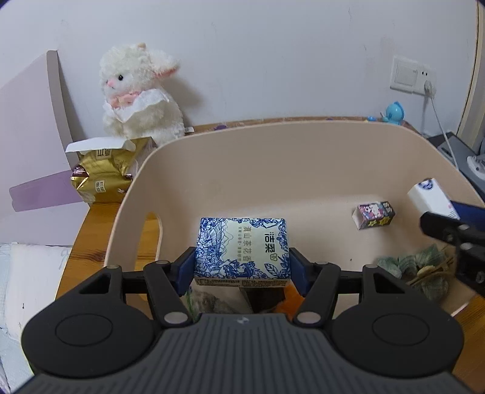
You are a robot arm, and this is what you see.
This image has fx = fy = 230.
<question>If the gripper ignored the item closer to the image's top edge, which of the tissue pack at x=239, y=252 or the white plush lamb would it pick?
A) the tissue pack B) the white plush lamb</question>
<answer>A</answer>
<question>Reading the picture as a north-up map, is the tissue pack further south than the white plush lamb?
A) no B) yes</question>
<answer>B</answer>
<question>Suppose a depth sensor read the white plush lamb as exactly as far away as the tissue pack, and the reading for the tissue pack was accurate. Was the reading for the white plush lamb too low or too high?
A) too high B) too low</question>
<answer>B</answer>
<question>To centre the white plush lamb by extending the frame, which side should I extend, left or right?
A) right B) left</question>
<answer>B</answer>
<question>In image pixel coordinates, with x growing rightward, does the tissue pack have a larger x value than the white plush lamb?
A) no B) yes</question>
<answer>B</answer>
